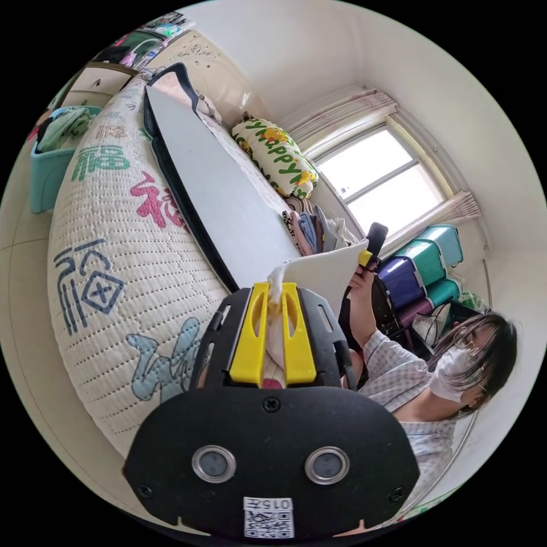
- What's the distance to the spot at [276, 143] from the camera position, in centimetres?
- about 127.5 centimetres
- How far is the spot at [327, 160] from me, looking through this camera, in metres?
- about 1.919 metres
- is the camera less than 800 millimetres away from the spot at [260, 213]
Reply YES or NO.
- YES
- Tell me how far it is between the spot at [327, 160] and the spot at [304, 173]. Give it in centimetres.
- about 103.1 centimetres
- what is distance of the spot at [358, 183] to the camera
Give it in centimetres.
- about 183.8 centimetres
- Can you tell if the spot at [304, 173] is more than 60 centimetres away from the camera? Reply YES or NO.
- YES
